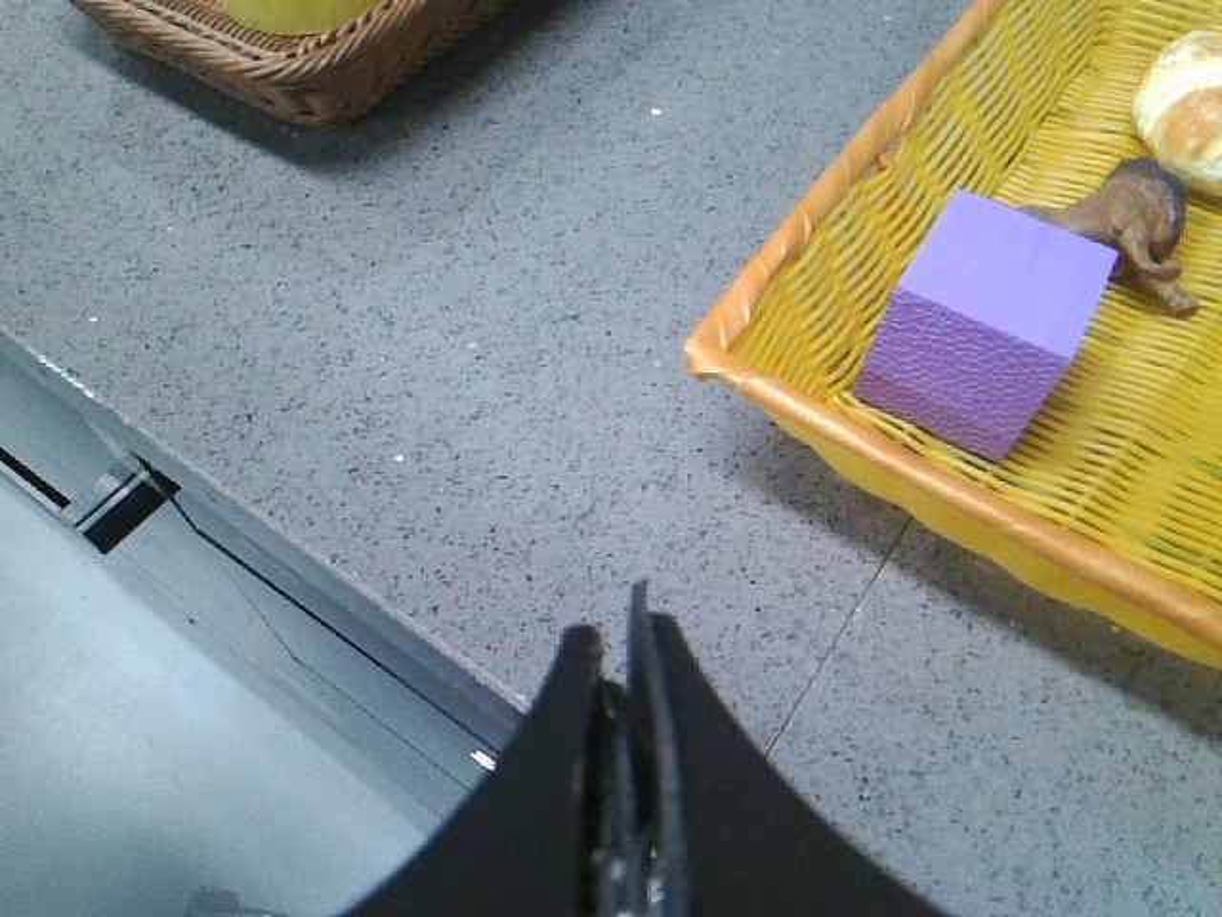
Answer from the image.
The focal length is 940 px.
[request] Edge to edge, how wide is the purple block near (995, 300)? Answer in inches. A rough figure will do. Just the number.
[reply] 2
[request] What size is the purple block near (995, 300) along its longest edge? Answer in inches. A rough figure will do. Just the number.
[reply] 3
